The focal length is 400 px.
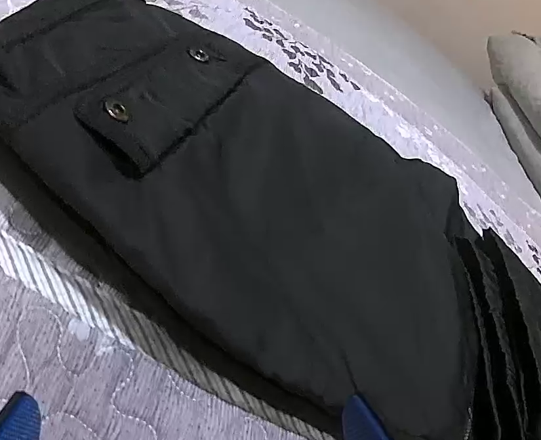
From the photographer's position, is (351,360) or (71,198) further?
(351,360)

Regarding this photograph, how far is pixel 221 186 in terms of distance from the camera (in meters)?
0.177

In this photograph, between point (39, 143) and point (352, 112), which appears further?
point (352, 112)

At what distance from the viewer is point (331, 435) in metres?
0.179

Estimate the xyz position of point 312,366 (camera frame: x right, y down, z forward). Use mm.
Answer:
(19, 59, 159)

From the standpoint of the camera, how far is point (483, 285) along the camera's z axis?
26.8 centimetres

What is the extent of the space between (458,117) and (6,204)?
95.8 centimetres

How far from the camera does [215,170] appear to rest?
17.9 centimetres

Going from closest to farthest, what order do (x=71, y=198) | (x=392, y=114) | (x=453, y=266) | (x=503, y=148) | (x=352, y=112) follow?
(x=71, y=198), (x=453, y=266), (x=352, y=112), (x=392, y=114), (x=503, y=148)

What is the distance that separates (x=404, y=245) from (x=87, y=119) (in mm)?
194

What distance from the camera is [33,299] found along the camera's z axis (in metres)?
0.140

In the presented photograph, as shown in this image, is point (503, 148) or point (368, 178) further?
point (503, 148)

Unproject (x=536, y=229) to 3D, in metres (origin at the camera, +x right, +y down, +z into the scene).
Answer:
(0.582, -0.009, 0.742)

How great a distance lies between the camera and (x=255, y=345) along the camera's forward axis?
146 millimetres

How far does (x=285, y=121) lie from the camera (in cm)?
23.7

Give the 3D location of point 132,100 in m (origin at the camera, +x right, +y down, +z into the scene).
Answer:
(-0.057, -0.054, 0.164)

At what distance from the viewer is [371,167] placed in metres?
0.263

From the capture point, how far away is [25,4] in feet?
0.840

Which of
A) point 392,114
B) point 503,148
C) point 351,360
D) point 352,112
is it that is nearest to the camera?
point 351,360

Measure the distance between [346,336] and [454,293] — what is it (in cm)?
11.5

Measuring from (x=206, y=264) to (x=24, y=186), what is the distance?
9.4 cm

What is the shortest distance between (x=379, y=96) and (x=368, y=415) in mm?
567

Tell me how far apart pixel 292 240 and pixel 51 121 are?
0.394 feet
